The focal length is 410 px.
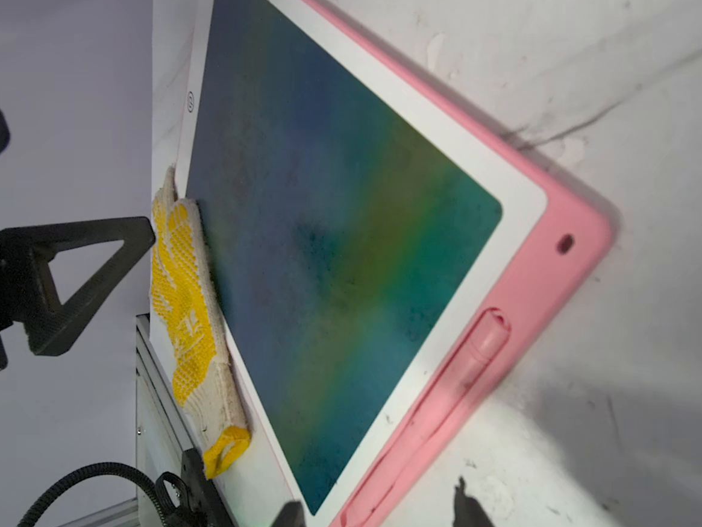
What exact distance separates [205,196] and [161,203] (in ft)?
0.26

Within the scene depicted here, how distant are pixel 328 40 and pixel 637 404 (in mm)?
154

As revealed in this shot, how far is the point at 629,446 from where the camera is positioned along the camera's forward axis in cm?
8.8

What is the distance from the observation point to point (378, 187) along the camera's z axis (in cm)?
14.5

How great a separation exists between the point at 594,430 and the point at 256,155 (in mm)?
187

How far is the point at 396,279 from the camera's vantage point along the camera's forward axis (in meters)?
0.14

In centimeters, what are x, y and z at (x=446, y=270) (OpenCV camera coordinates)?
(3.0, 0.2, 12.4)

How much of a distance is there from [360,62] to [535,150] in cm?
7.6

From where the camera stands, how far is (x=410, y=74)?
13.1cm

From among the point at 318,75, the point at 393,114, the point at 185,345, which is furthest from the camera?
the point at 185,345

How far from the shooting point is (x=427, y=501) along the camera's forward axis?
0.14 m

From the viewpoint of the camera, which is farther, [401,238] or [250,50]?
[250,50]

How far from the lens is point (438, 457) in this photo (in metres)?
0.13

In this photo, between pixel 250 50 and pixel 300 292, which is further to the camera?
pixel 250 50

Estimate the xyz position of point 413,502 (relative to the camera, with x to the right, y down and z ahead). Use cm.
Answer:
(2.3, 8.2, 14.4)

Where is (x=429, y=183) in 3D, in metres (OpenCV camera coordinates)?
(0.025, -0.023, 0.127)

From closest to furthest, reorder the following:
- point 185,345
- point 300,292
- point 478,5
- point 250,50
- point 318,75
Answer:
point 478,5 → point 318,75 → point 300,292 → point 250,50 → point 185,345

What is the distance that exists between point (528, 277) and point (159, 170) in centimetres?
36.9

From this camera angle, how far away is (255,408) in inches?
9.58

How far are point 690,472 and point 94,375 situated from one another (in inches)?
23.00

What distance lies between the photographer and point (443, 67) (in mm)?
123

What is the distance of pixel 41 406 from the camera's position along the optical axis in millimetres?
490
